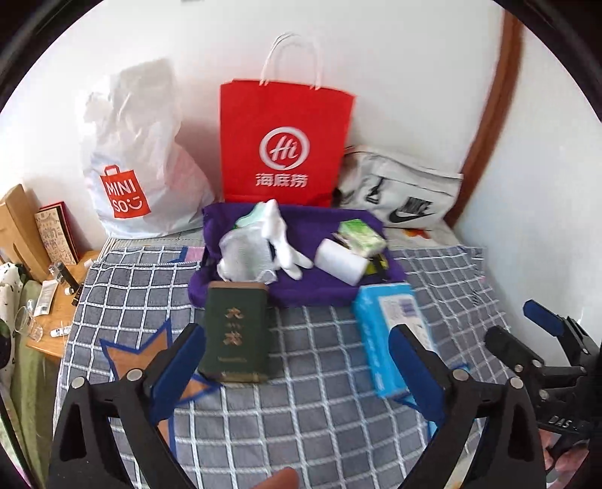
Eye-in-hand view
farther-by the purple towel at x=301, y=290 vs the blue box at x=374, y=326 (cm) = 4.5
distance from camera to the red paper bag at x=282, y=143 (cm) = 36.8
greater camera distance (the white glove at x=282, y=241, the dark green tin at x=237, y=331) = white glove
range to the white Miniso bag at x=132, y=169 (cm) = 25.7
camera-to-spot at x=318, y=77 distance (cm) = 37.1
deeper of the spot at x=220, y=294 and the white sponge block at x=341, y=261 = white sponge block at x=341, y=261
Euclidean distance the dark green tin at x=237, y=331 to the white glove at x=282, y=241 (cm) = 15.8
distance the purple towel at x=301, y=290 to the blue box at x=374, y=326 (cm) = 11.5
